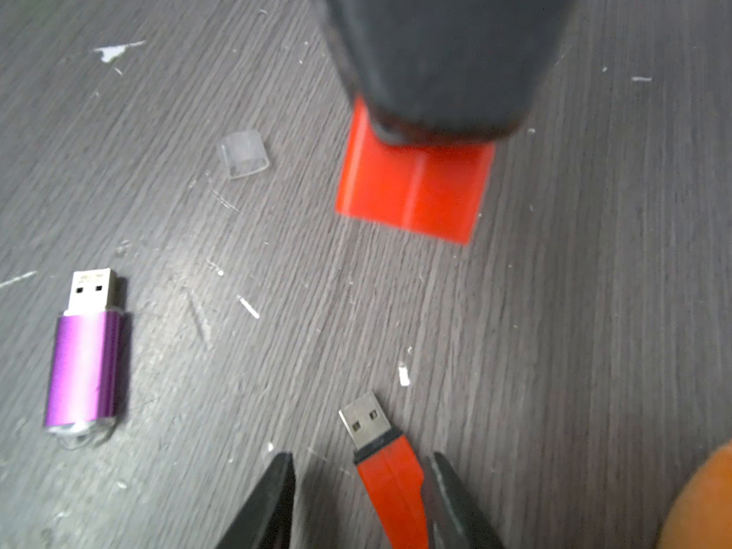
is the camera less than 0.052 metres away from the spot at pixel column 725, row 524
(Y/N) N
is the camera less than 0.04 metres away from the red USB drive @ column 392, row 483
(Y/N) N
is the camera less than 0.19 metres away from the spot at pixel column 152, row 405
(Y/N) Y
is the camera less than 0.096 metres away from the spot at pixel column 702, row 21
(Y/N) N
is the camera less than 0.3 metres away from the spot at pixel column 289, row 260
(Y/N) Y
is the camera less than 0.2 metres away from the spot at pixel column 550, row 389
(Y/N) Y
